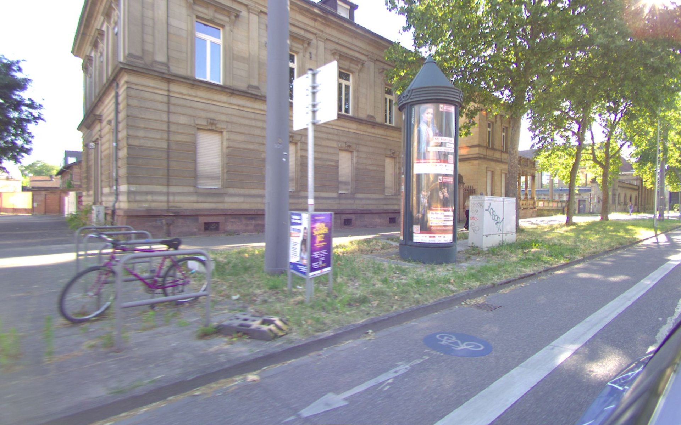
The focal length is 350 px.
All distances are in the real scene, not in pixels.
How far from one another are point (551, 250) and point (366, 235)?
20.0 feet

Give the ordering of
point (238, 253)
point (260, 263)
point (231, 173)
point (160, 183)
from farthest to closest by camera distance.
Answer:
point (231, 173)
point (160, 183)
point (238, 253)
point (260, 263)

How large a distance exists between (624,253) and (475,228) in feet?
17.6

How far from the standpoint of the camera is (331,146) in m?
16.9

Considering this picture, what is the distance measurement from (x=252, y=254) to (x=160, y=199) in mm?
5573

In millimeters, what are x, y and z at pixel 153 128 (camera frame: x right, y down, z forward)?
(-6094, -2580, 11774)

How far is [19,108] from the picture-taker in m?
17.3

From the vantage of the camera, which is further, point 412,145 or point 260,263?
point 412,145

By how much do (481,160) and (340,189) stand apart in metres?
14.2

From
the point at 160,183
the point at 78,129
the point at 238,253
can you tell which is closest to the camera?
the point at 238,253

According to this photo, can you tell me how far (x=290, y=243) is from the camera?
5.42m

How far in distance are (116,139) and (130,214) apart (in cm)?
289

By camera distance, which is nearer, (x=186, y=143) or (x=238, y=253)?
(x=238, y=253)

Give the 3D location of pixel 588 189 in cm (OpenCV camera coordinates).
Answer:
(3643, -263, 5078)

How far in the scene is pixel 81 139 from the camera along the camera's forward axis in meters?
20.5

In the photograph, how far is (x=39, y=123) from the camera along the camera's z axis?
1731cm

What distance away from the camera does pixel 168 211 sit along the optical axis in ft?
39.5

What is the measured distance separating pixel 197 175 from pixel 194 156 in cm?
74

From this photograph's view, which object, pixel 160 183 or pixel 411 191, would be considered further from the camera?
pixel 160 183

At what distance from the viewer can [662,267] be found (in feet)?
29.6

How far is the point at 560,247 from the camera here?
11.5 metres

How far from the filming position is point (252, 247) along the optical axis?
8.59 m

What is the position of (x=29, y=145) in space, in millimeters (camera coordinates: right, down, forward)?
(-15662, -3133, 18016)
